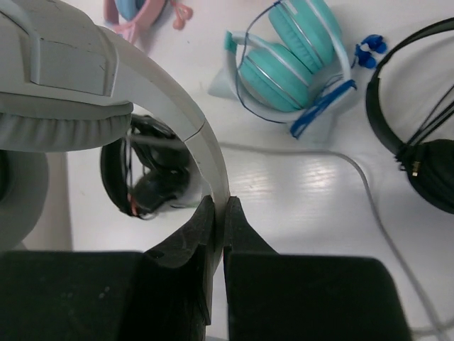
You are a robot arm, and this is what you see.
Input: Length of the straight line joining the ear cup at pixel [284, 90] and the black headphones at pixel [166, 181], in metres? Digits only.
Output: 0.196
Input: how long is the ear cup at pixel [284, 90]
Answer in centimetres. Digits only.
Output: 8.3
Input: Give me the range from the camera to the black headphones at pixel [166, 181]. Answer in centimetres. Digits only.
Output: 37.9
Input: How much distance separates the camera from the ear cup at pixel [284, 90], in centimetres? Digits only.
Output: 29.4
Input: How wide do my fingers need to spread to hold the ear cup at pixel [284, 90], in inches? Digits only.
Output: 2.0
